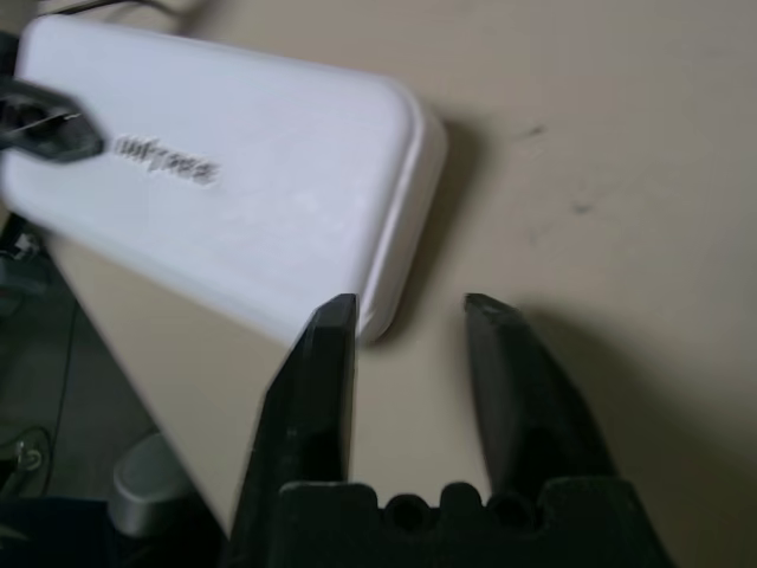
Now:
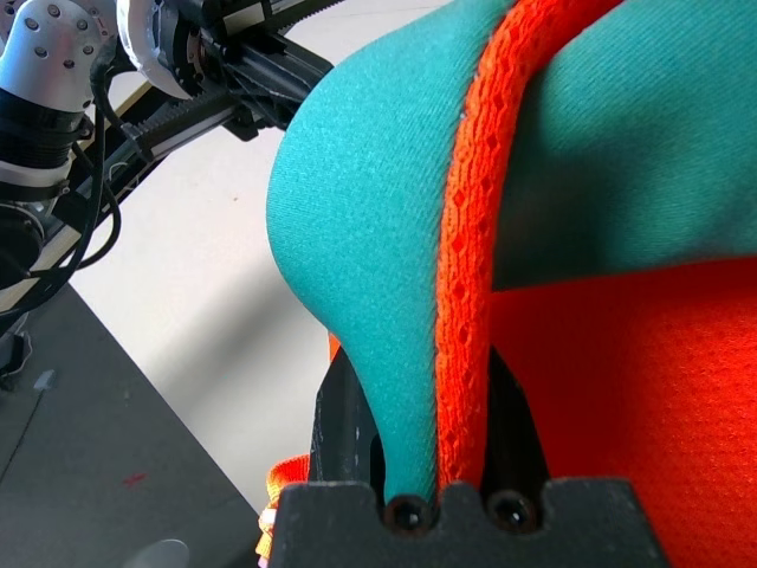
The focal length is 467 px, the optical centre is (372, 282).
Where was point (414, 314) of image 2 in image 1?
moved
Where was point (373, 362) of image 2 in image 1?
moved
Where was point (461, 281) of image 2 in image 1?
moved
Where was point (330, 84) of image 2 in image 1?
out of view
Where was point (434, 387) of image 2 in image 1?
moved
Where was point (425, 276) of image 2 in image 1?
moved
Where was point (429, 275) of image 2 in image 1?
moved
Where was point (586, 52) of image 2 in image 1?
out of view
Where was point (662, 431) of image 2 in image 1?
out of view
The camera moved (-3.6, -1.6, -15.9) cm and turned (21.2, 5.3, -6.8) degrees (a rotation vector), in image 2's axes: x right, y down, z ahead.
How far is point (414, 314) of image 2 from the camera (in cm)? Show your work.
In image 1: it moved, so can't triangulate
Depth by eye ≈ 7.2 cm
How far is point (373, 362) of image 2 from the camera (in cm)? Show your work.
In image 1: it moved, so can't triangulate
Depth by eye ≈ 7.7 cm
